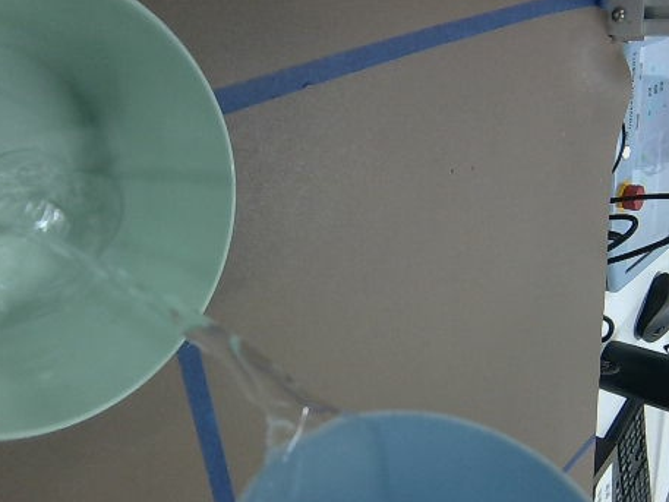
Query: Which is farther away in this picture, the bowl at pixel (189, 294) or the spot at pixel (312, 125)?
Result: The spot at pixel (312, 125).
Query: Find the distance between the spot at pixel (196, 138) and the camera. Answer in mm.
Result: Approx. 208 mm.
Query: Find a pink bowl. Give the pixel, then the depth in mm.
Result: Pink bowl not found.
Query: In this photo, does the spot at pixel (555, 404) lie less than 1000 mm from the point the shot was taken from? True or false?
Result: True.
